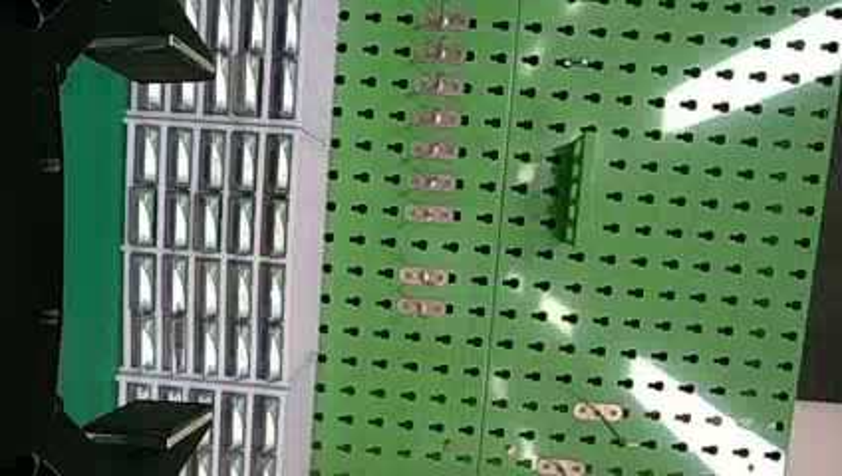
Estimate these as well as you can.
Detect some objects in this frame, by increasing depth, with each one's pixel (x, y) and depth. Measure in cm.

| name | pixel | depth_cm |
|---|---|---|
| white drawer organizer | [225, 205] | 53.2 |
| green pegboard | [562, 238] | 65.8 |

